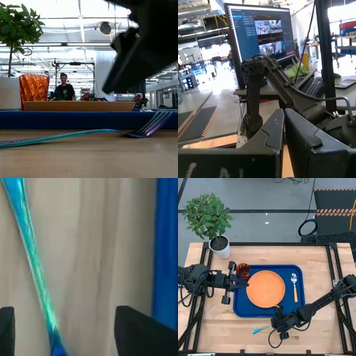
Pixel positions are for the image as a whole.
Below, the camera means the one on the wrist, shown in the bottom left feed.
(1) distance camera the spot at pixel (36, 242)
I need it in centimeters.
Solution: about 16.3 cm
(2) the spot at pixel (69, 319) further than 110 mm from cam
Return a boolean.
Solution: true
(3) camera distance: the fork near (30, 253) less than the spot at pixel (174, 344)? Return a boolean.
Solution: false
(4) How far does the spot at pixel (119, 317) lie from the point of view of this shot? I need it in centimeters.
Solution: about 10.4 cm
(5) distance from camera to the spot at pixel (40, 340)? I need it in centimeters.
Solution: about 14.9 cm
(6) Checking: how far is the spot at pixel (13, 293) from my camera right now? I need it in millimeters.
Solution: about 153 mm
